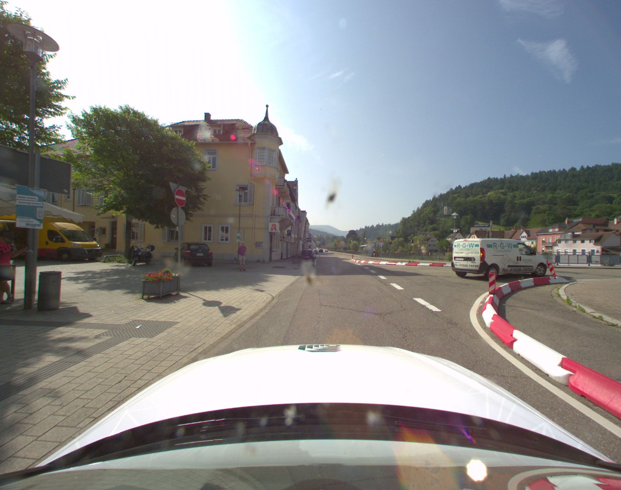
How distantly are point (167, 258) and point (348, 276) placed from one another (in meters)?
17.0

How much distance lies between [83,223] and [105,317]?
3.29 m

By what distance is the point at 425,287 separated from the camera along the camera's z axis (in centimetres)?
921

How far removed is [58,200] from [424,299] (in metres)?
34.9

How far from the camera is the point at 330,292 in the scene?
8.58 metres

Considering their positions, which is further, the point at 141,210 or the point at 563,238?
the point at 563,238

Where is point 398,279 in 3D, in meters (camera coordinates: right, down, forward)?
(4.03, 1.55, 11.59)

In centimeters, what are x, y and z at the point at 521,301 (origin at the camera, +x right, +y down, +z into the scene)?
(580, 153, 689)

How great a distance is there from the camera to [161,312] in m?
5.75

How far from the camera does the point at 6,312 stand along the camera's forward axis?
5.26 m

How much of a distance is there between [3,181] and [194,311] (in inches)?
252

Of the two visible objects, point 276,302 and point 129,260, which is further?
point 129,260

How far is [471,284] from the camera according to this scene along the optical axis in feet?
32.1

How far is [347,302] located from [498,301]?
3951 millimetres

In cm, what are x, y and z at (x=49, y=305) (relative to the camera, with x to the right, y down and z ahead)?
(-546, 126, 548)

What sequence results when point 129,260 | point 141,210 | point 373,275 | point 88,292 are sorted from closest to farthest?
point 88,292 < point 373,275 < point 141,210 < point 129,260

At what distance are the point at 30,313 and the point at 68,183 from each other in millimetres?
4960

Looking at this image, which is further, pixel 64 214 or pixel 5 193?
pixel 64 214

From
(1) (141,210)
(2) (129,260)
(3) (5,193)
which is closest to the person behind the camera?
(3) (5,193)

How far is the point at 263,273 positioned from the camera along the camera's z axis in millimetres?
14847

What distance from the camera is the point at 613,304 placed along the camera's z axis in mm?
6081

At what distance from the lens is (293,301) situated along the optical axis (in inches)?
283

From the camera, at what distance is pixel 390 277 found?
1218cm
